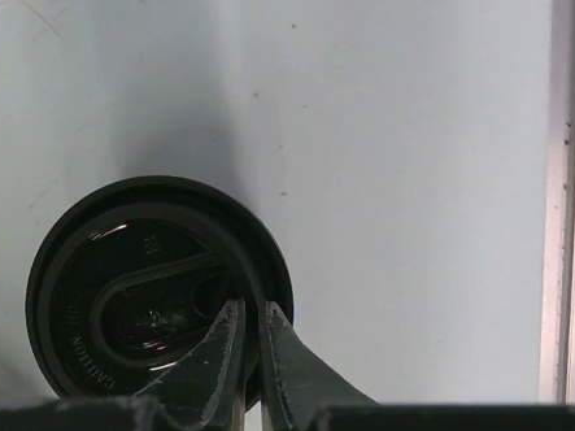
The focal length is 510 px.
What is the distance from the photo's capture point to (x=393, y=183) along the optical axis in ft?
0.836

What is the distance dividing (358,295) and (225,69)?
0.130 meters

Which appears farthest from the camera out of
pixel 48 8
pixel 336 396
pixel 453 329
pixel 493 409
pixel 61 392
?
pixel 453 329

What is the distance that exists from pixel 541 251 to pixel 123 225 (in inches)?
8.61

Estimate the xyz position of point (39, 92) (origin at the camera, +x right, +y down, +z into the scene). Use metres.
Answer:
(-0.114, -0.056, 0.229)

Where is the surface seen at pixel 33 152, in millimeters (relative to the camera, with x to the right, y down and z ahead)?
(-120, -30, 234)

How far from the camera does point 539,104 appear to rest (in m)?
0.255

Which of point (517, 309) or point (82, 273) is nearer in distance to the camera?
point (82, 273)

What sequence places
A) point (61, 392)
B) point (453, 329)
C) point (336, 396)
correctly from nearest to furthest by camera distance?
point (336, 396)
point (61, 392)
point (453, 329)

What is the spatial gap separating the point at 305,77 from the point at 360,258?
9.3 cm

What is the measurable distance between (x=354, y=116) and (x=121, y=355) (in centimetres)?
15.5

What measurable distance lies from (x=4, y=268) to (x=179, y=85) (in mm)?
125

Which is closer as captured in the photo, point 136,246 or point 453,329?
point 136,246

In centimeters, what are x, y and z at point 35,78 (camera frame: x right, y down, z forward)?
(-11.5, -6.2, 22.8)

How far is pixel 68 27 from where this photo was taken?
0.741ft

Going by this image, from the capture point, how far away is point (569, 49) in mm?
259

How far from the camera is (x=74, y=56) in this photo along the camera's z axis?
22.8 cm

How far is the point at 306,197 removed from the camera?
252 mm

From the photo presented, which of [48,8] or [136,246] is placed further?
[48,8]

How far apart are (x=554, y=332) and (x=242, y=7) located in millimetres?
243

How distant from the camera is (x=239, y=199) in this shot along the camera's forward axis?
0.814 ft

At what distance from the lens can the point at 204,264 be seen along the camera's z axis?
6.08 inches

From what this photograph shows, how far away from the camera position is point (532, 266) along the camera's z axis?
0.272 meters
